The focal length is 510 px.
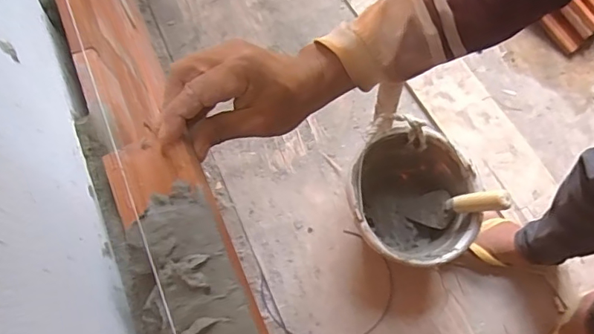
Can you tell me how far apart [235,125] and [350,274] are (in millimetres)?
710

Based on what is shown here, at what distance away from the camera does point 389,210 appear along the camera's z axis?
40.40 inches

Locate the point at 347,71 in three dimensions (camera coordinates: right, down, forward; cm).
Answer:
(4.2, -7.8, 41.6)

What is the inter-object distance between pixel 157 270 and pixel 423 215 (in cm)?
76.8

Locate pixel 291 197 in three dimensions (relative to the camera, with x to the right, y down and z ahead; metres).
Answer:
(-0.013, 0.065, 1.103)

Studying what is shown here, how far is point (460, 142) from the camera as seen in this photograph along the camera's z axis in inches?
43.99

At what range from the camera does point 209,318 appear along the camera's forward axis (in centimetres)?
33.0

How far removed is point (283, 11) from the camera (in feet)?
4.060

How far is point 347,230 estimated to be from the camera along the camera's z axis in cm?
106.6

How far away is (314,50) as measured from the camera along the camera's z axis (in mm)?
416

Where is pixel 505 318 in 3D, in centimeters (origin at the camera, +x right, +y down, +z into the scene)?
(41.8, 30.5, 101.5)

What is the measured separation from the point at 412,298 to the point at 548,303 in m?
0.277

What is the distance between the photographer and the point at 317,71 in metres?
0.404

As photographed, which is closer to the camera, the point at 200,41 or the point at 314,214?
the point at 314,214

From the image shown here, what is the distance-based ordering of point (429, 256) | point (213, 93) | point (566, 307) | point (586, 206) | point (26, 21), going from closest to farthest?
point (213, 93) → point (26, 21) → point (586, 206) → point (429, 256) → point (566, 307)

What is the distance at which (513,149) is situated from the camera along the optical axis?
43.54 inches

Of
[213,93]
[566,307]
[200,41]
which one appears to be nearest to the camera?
[213,93]

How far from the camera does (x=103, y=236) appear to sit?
1.220 feet

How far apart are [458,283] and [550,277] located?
19.1cm

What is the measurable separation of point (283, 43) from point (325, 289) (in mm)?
569

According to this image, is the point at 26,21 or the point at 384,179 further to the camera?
the point at 384,179

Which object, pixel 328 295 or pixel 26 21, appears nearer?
pixel 26 21

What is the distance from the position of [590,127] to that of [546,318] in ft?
1.448
